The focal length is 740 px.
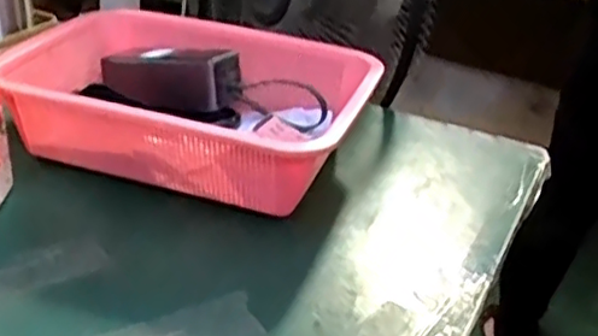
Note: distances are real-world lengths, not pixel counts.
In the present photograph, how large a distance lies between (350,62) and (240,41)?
0.113m

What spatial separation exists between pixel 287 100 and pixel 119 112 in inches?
7.49

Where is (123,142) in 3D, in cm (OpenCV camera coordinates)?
(-13.6, -2.0, 57.0)

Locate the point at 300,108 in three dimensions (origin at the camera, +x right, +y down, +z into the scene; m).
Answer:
(0.002, -0.054, 0.683)

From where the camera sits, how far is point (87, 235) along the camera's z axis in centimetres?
53.2

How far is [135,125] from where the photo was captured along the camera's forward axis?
0.557m

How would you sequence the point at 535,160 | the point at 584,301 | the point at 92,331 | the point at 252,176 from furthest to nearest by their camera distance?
the point at 584,301, the point at 535,160, the point at 252,176, the point at 92,331

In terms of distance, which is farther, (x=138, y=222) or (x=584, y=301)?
(x=584, y=301)

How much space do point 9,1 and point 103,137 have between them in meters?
0.244

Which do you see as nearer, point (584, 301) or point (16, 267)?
point (16, 267)

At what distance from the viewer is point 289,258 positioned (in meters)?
0.539

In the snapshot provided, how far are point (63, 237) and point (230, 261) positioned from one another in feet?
0.403

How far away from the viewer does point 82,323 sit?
1.501ft

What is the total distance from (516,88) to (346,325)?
1479 mm

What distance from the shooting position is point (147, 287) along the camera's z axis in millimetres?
492

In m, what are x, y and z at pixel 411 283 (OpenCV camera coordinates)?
(0.077, 0.080, 0.513)

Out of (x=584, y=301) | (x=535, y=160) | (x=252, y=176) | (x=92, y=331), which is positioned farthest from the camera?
(x=584, y=301)

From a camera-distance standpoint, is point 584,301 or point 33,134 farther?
point 584,301

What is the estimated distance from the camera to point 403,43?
737 mm

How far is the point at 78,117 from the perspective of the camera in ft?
1.854

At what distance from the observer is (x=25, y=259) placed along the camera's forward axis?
503 mm

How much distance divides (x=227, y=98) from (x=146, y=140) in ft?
0.393

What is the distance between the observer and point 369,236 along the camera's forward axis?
57.2cm
